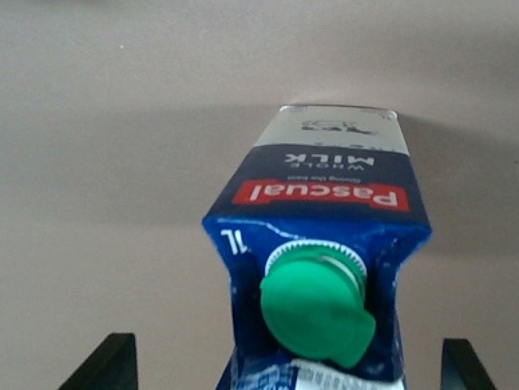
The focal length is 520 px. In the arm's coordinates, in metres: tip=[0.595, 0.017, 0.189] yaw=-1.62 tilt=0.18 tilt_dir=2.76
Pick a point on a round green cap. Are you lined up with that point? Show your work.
Round green cap: pixel (316, 303)
Where the gripper would land: (290, 366)
Error right in the image ≈ 0.010 m
Error up in the image ≈ 0.030 m
Image right, in the arm's axes = (cos(yaw), sin(yaw)) = (cos(-1.62), sin(-1.62)) = (-0.049, -0.999)
Image up, in the arm's axes = (-sin(yaw), cos(yaw)) = (0.999, -0.049)
Move = error right · image right + error up · image up = 0.010 · (-0.049, -0.999) + 0.030 · (0.999, -0.049) = (0.029, -0.011) m
New position = tip + move = (0.595, 0.017) + (0.029, -0.011) = (0.624, 0.006) m
Distance to move = √(0.029² + (-0.011)²) = 0.031 m
Lined up (within 0.02 m)? 0.031 ≥ 0.02, so no
